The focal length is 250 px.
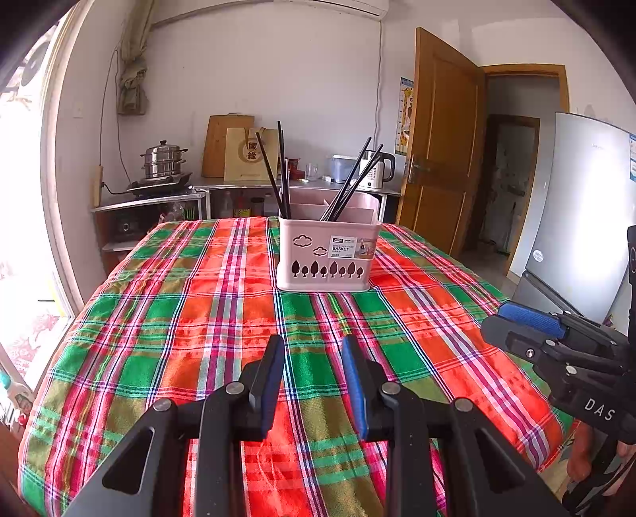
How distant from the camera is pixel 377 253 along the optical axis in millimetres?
529

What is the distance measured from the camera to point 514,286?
2135 millimetres

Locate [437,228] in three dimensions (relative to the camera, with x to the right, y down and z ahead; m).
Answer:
(0.919, -0.374, 1.647)

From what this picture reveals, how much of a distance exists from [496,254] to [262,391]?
4085 mm

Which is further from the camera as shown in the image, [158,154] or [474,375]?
[158,154]

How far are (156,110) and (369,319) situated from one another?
186.2 centimetres

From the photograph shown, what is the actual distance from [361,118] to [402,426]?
6.317 ft

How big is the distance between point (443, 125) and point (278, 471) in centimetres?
183.0

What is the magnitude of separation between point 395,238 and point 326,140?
4.134 feet

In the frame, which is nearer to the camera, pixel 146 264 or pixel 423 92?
pixel 146 264

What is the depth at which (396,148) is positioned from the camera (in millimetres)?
1678

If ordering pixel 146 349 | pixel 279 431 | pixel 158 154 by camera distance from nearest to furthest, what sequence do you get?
pixel 279 431 → pixel 146 349 → pixel 158 154

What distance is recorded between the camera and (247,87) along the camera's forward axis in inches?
48.62

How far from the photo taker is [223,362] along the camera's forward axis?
0.233 m

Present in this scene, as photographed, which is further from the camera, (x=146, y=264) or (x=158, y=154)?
(x=158, y=154)

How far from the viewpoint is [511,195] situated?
2804 mm

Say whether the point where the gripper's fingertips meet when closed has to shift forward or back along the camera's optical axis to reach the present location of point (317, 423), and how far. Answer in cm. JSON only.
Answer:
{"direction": "forward", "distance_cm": 5.5}

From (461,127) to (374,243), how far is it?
5.556ft

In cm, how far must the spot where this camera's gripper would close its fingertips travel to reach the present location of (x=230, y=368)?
14.2

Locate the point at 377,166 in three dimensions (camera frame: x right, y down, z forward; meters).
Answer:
(0.357, -0.640, 1.257)

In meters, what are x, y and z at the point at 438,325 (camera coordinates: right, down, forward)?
(0.179, 0.068, 0.319)

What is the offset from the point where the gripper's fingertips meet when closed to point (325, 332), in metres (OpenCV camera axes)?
(0.013, 0.031, 0.164)

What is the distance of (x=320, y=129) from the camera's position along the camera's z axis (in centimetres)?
150.0

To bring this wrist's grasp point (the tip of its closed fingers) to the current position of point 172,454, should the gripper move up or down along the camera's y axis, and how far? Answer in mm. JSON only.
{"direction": "down", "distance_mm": 18}

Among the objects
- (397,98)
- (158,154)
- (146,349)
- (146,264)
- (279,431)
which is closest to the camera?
(279,431)

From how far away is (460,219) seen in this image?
1699 millimetres

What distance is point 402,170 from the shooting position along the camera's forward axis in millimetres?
1741
